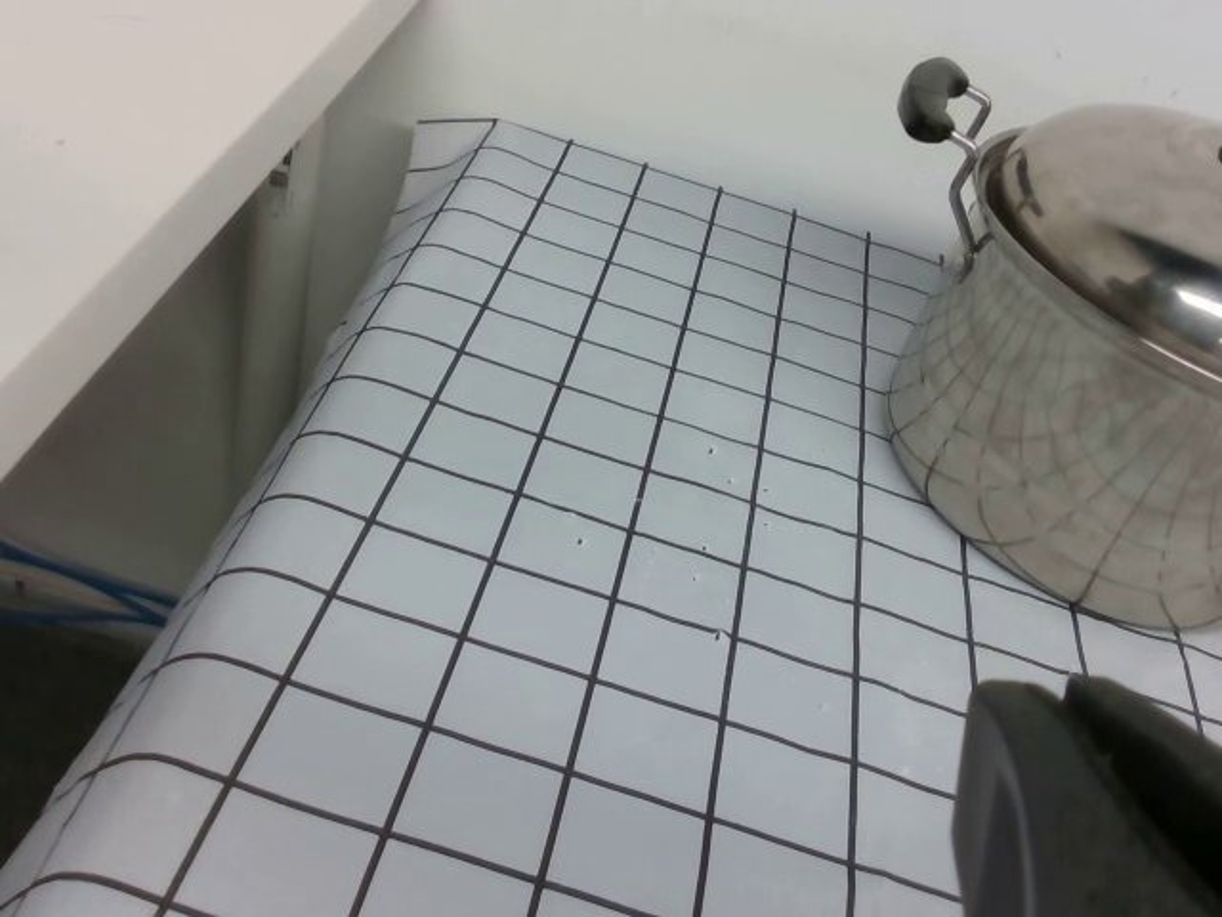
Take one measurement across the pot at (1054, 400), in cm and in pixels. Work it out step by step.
True span: about 21.0 cm
Opposite edges: (1054, 117), (1054, 593)
Span in pixels = 593 - 117 = 476 px
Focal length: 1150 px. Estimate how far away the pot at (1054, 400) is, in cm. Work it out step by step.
Depth = focal length * true span / span in pixels = 1150 * 21.0 / 476 = 50.7 cm
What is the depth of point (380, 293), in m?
0.569
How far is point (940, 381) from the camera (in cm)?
53.1
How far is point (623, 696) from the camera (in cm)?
41.1
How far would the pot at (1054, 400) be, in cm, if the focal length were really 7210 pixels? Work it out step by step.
Depth = focal length * true span / span in pixels = 7210 * 21.0 / 476 = 318.1 cm
